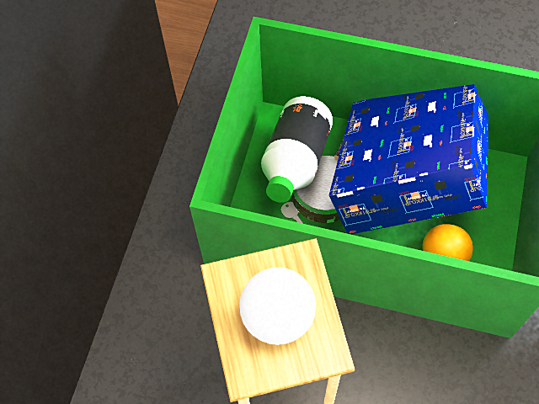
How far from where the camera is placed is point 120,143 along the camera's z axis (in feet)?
4.886

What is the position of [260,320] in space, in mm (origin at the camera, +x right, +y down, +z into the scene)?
(-7, 87, 586)

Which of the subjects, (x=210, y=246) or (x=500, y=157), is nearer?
(x=210, y=246)

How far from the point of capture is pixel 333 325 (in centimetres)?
63.4

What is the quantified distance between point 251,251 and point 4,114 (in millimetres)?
378

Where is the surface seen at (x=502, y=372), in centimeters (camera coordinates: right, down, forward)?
(27.1, 19.9, 92.7)

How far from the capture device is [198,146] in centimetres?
106.9

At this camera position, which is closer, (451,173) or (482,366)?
(451,173)

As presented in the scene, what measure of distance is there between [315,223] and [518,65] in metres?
0.379

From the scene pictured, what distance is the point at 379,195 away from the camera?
870mm

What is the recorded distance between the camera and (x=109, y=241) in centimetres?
155.4

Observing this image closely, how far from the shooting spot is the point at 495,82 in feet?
3.044

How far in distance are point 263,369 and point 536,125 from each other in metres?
0.543

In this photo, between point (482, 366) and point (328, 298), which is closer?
point (328, 298)

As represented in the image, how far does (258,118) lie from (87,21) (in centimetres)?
33.5

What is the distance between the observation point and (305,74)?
1.012m

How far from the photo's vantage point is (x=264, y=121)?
1.081m
